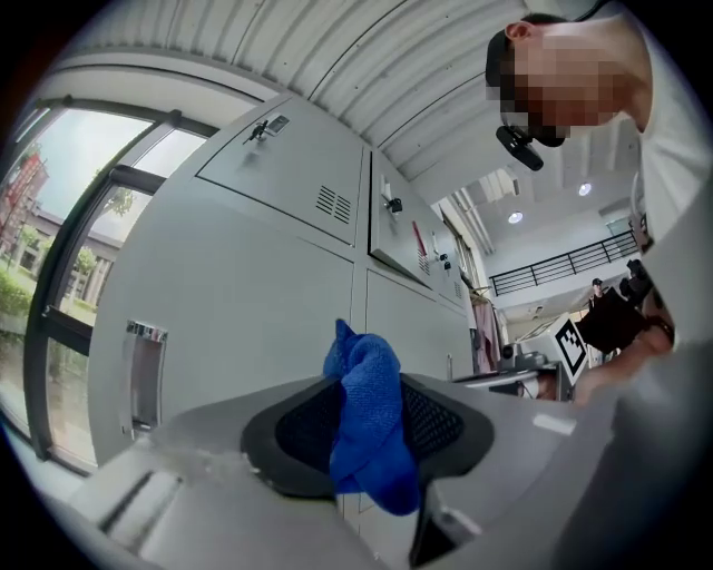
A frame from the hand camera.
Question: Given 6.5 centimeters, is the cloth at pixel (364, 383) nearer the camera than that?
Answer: Nope.

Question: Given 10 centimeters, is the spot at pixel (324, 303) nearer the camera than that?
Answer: Nope.

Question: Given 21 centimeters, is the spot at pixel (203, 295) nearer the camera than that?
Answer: Yep.

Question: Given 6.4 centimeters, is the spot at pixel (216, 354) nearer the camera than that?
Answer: Nope.

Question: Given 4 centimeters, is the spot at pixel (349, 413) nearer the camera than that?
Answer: Nope.

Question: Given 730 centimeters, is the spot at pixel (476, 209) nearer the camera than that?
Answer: Yep.

